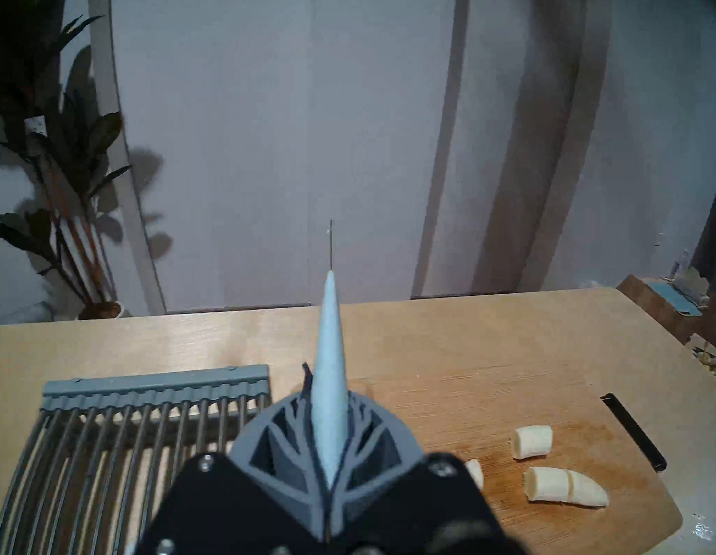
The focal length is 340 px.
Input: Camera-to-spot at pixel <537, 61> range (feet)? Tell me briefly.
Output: I'd say 5 ft.
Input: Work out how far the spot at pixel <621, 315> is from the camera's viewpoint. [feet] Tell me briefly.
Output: Estimated at 2 ft.
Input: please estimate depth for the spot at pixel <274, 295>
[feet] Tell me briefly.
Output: Maybe 6 ft.
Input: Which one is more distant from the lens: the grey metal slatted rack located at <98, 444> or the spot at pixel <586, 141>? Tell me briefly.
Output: The spot at pixel <586, 141> is further away.
